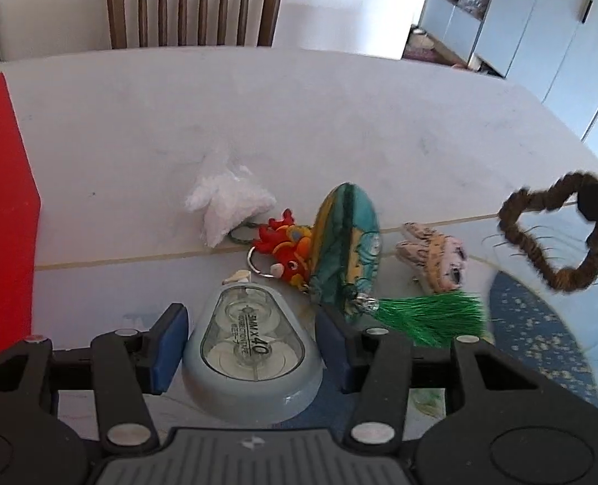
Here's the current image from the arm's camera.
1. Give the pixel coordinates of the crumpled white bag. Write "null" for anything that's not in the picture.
(226,204)
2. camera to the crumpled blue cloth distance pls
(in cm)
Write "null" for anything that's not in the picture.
null
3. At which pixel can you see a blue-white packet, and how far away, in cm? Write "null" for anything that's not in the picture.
null
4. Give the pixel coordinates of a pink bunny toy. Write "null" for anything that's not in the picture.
(436,254)
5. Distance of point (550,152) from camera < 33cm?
No
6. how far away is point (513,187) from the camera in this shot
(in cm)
37.8
